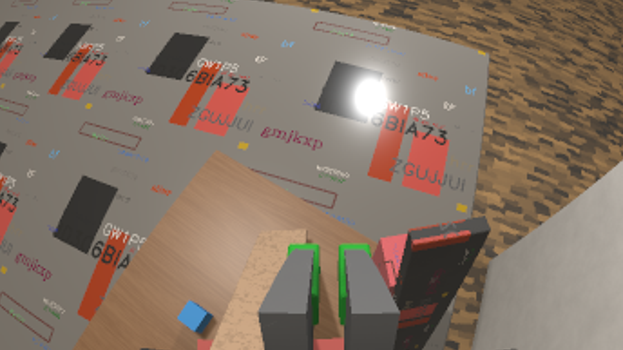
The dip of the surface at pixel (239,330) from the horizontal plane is 53 degrees.
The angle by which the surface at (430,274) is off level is 75 degrees.
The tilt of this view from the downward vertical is 27 degrees.
